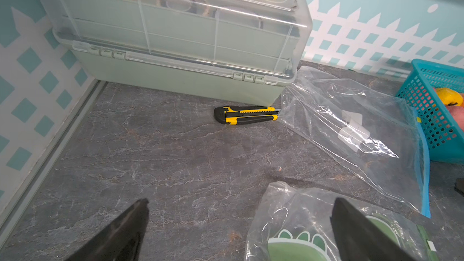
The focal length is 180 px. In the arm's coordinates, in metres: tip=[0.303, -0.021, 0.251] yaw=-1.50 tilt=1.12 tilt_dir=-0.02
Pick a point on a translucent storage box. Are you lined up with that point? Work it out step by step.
Translucent storage box: at (173, 33)
Going straight down, the gripper lands at: (213, 240)
Offset right in the picture ~ -0.090 m
Offset up in the picture ~ 0.241 m
Picture right, in the arm's axes = (cos(yaw), sin(yaw)) = (cos(-1.50), sin(-1.50)) = (0.071, -0.997)
Picture up, in the arm's axes = (-sin(yaw), cos(yaw)) = (0.997, 0.071)
Move = offset right * picture right + offset up * picture up = -0.090 * (0.071, -0.997) + 0.241 * (0.997, 0.071) = (0.234, 0.107) m
New position = tip + move = (0.303, -0.021) + (0.234, 0.107) = (0.537, 0.086) m
Distance to move = sqrt(0.234**2 + 0.107**2) = 0.257 m
Lined up (within 0.02 m)? 0.257 >= 0.02, so no
